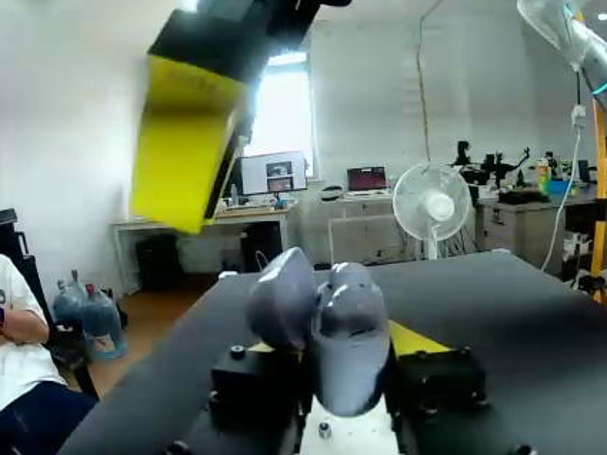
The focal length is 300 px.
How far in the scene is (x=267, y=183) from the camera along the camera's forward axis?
255.7 cm

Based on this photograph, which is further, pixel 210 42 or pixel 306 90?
pixel 306 90

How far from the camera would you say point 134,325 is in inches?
78.27

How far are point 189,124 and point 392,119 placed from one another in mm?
2882

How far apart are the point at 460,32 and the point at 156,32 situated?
10.102 ft

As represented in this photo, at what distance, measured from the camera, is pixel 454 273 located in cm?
54.4

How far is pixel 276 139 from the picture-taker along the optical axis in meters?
2.897

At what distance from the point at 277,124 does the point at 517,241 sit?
7.820 feet

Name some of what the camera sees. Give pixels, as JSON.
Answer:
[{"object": "case", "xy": [334, 333]}]

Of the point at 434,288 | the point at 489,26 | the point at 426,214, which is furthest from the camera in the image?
the point at 489,26

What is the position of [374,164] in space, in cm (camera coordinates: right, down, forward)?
(66.8, -59.4, 273.8)

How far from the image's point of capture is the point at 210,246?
116.96 inches

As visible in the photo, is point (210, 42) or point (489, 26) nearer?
point (210, 42)

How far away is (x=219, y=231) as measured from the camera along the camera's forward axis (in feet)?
9.600

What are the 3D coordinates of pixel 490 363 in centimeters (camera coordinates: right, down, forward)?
(19.8, 15.5, 25.9)

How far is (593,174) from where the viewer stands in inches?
76.47

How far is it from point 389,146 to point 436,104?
636 millimetres

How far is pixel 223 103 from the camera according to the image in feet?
0.204
